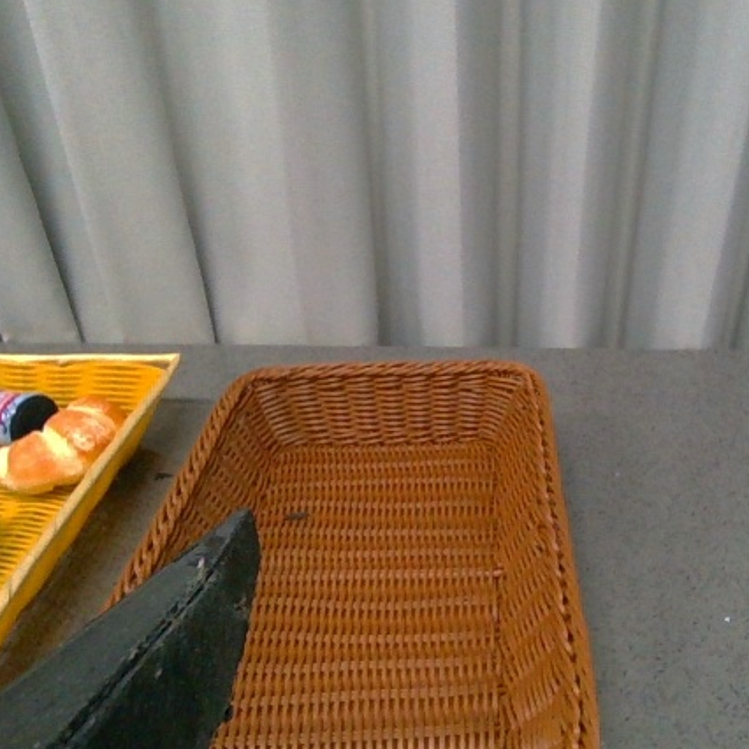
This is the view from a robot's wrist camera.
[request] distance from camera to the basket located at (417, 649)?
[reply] Depth: 39.4 centimetres.
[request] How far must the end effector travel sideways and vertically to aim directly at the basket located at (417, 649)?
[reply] 4.1 centimetres left and 26.5 centimetres down.
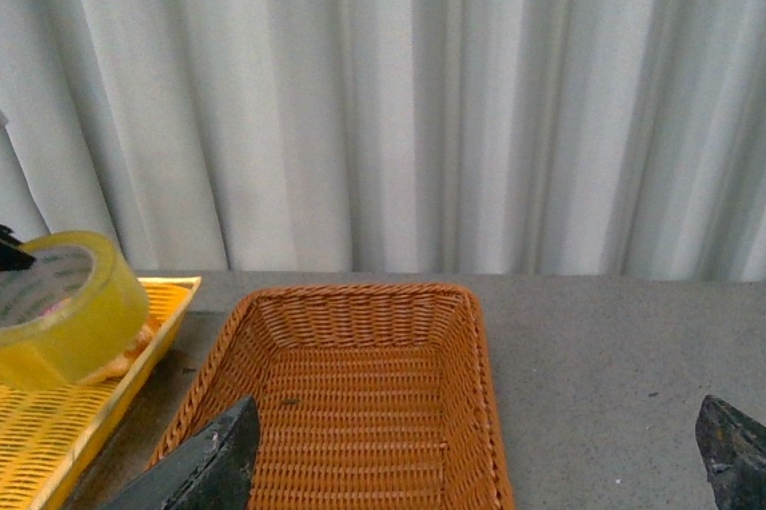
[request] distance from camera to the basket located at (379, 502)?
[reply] Depth: 39.3 centimetres.
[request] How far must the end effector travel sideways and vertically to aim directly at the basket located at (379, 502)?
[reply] 4.1 centimetres left and 26.4 centimetres down.
